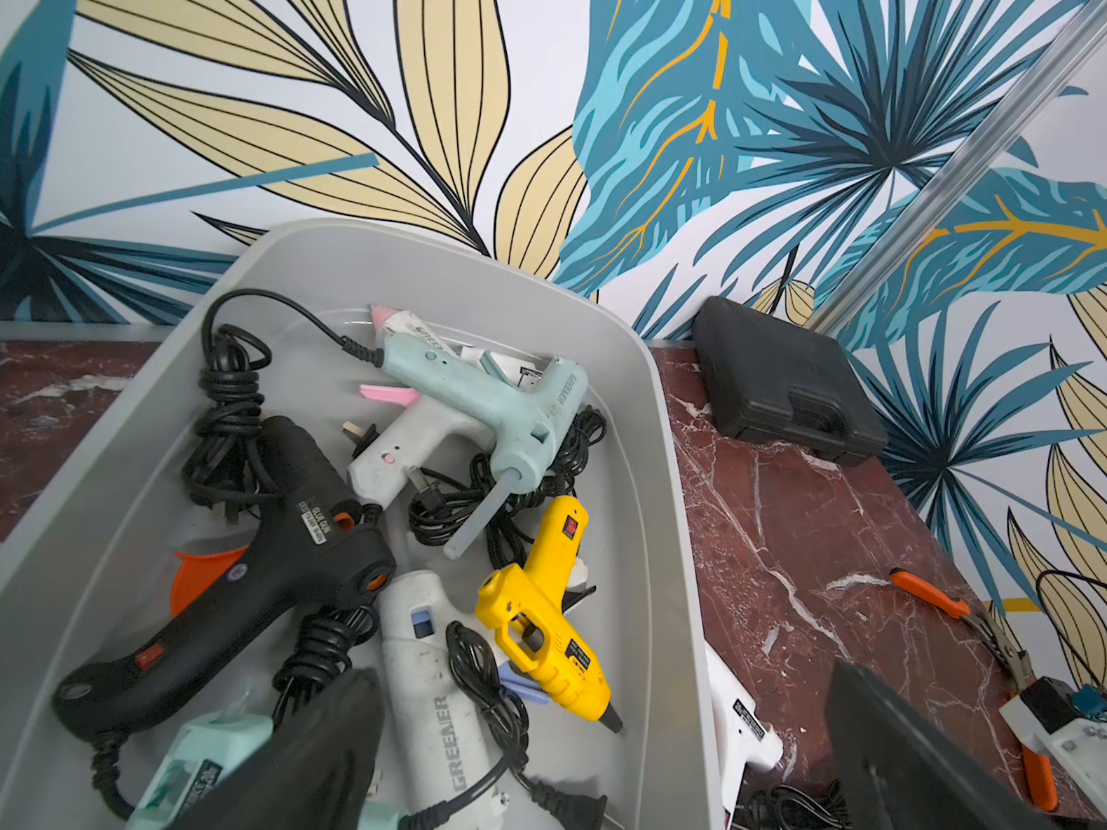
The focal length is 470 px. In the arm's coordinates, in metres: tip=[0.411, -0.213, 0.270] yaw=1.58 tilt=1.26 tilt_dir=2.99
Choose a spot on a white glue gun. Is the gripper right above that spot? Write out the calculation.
White glue gun: at (747, 740)
Where the gripper would land: (442, 796)
Gap right in the image ≈ 0.219 m
Gap up in the image ≈ 0.046 m
Image right, in the arm's axes = (cos(yaw), sin(yaw)) = (cos(1.58), sin(1.58)) = (-0.009, 1.000)
Image up, in the arm's axes = (-sin(yaw), cos(yaw)) = (-1.000, -0.009)
Move = gap right * image right + gap up * image up = 0.219 * (-0.009, 1.000) + 0.046 * (-1.000, -0.009) = (-0.048, 0.219) m
Goal = tip + move = (0.411, -0.213) + (-0.048, 0.219) = (0.363, 0.006) m
Distance to move = sqrt((-0.048)^2 + 0.219^2) = 0.224 m
Lined up (within 0.02 m)? 0.224 >= 0.02, so no
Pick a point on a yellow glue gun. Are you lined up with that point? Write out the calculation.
Yellow glue gun: at (551, 652)
Where the gripper would land: (442, 796)
Gap right in the image ≈ 0.054 m
Gap up in the image ≈ 0.071 m
Image right, in the arm's axes = (cos(yaw), sin(yaw)) = (cos(1.58), sin(1.58)) = (-0.009, 1.000)
Image up, in the arm's axes = (-sin(yaw), cos(yaw)) = (-1.000, -0.009)
Move = gap right * image right + gap up * image up = 0.054 * (-0.009, 1.000) + 0.071 * (-1.000, -0.009) = (-0.071, 0.053) m
Goal = tip + move = (0.411, -0.213) + (-0.071, 0.053) = (0.340, -0.160) m
Distance to move = sqrt((-0.071)^2 + 0.053^2) = 0.089 m
Lined up (within 0.02 m)? 0.089 >= 0.02, so no
